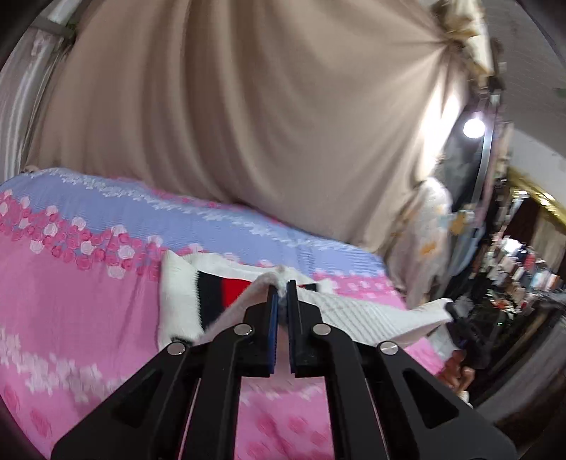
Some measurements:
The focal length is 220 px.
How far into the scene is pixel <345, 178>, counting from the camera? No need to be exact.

76cm

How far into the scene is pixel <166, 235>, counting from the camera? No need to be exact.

47cm

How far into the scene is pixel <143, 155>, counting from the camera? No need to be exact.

53cm

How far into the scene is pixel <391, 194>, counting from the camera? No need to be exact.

88cm

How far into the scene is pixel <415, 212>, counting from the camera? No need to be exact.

91cm

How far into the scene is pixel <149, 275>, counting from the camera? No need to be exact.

36cm

